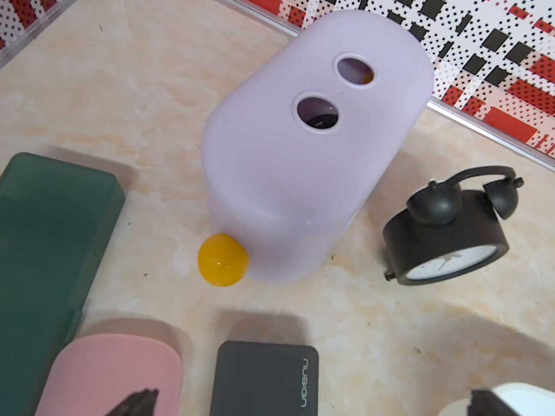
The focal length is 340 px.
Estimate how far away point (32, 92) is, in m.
0.28
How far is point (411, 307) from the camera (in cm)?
29.3
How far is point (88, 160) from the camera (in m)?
0.27
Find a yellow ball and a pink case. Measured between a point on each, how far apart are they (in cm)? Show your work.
Yellow ball: at (221, 257), depth ≈ 20.1 cm
Pink case: at (107, 366), depth ≈ 21.3 cm
Offset in the image plane ≈ 10.0 cm
Depth offset = 21.3 - 20.1 = 1.2 cm
Distance = sqrt(offset in the image plane^2 + depth offset^2) = sqrt(10.0^2 + 1.2^2) = 10.1 cm
